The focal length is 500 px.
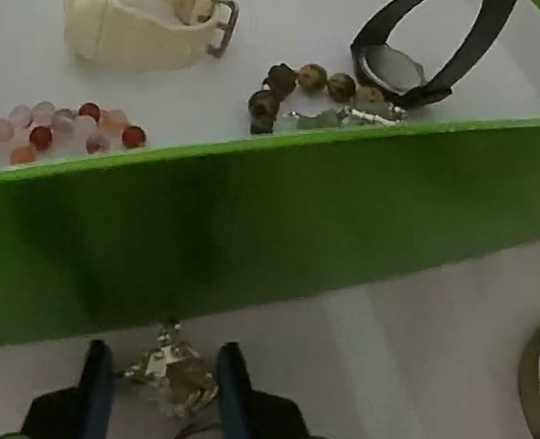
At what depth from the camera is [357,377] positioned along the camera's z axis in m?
0.137

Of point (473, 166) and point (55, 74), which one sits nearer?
point (473, 166)

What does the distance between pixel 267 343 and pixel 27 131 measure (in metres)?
0.102

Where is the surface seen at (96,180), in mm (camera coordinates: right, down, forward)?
(-25, -6, 70)

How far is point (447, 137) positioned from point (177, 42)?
0.355ft

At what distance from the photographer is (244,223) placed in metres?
0.095

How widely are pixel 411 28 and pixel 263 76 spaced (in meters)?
0.097

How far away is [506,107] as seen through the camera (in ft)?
0.715

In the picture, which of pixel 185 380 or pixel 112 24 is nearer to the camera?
pixel 185 380

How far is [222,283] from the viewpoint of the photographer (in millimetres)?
117

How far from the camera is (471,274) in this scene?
0.165 meters

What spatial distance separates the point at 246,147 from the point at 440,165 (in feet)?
0.150

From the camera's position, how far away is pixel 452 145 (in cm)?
9.3

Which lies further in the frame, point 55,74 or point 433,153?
point 55,74

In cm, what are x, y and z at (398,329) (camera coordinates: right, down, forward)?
(4.0, 3.3, 14.7)

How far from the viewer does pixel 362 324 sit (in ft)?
0.478

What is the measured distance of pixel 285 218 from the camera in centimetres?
9.7

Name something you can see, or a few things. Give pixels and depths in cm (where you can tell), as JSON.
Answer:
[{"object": "green cardboard box", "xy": [242, 234], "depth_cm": 9.8}, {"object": "cream wristwatch", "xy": [141, 10]}, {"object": "brown bead bracelet", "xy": [312, 83]}, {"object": "black wristwatch", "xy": [429, 38], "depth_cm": 23.4}, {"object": "pink-and-red bead bracelet", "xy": [51, 132]}, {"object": "small sparkling silver trinket", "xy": [174, 367], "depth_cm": 11.5}]
